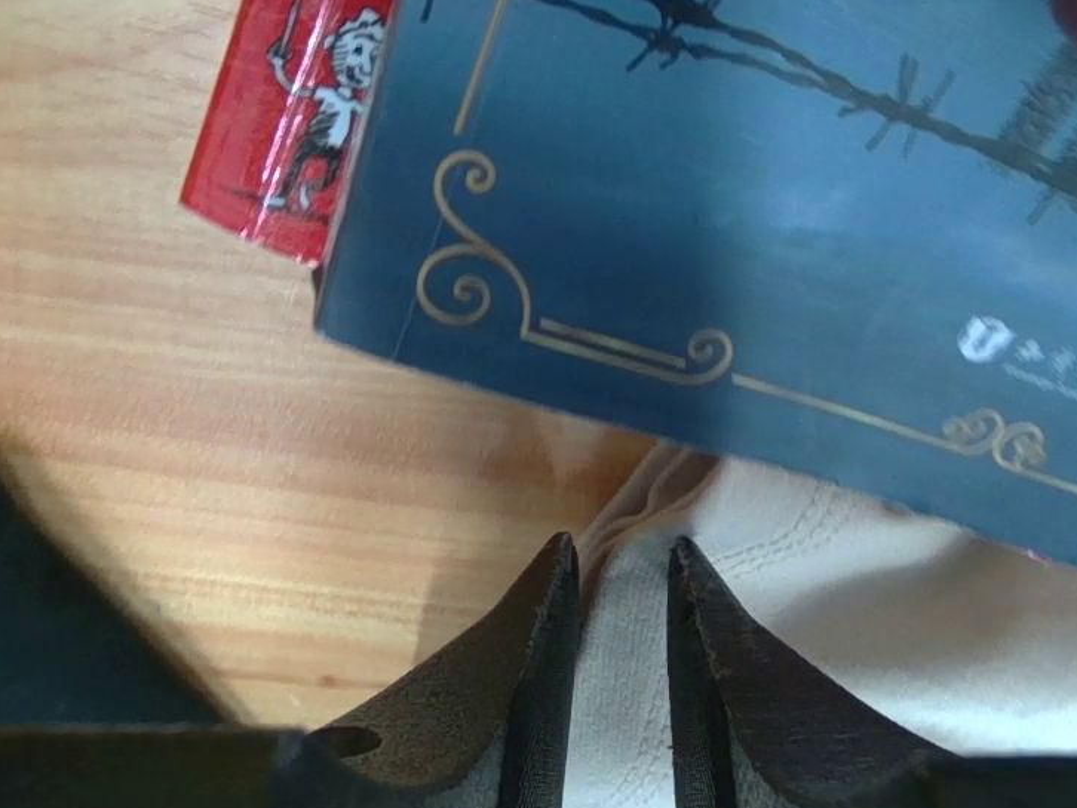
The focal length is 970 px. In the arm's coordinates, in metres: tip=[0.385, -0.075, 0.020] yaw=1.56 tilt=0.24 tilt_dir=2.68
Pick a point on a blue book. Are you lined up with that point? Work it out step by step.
Blue book: pixel (773, 214)
Spot straight below the gripper: (620, 552)
Offset right in the picture ≈ 0.011 m
Offset up in the picture ≈ 0.069 m
Picture right, in the arm's axes = (cos(yaw), sin(yaw)) = (cos(1.56), sin(1.56)) = (0.011, 1.000)
Picture up, in the arm's axes = (-sin(yaw), cos(yaw)) = (-1.000, 0.011)
Move = offset right * picture right + offset up * picture up = 0.011 * (0.011, 1.000) + 0.069 * (-1.000, 0.011) = (-0.069, 0.012) m
Goal = tip + move = (0.385, -0.075) + (-0.069, 0.012) = (0.316, -0.063) m
Length of the move = sqrt((-0.069)^2 + 0.012^2) = 0.070 m
Lined up (within 0.02 m)? 0.070 >= 0.02, so no
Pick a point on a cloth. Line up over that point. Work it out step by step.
Cloth: pixel (1005, 651)
Spot straight below the gripper: (620, 552)
Offset right in the picture ≈ 0.057 m
Offset up in the picture ≈ -0.009 m
Picture right, in the arm's axes = (cos(yaw), sin(yaw)) = (cos(1.56), sin(1.56)) = (0.011, 1.000)
Picture up, in the arm's axes = (-sin(yaw), cos(yaw)) = (-1.000, 0.011)
Move = offset right * picture right + offset up * picture up = 0.057 * (0.011, 1.000) + (-0.009) * (-1.000, 0.011) = (0.010, 0.057) m
Goal = tip + move = (0.385, -0.075) + (0.010, 0.057) = (0.395, -0.018) m
Length of the move = sqrt(0.010^2 + 0.057^2) = 0.058 m
Lined up to begin with (within 0.02 m)? 0.058 >= 0.02, so no
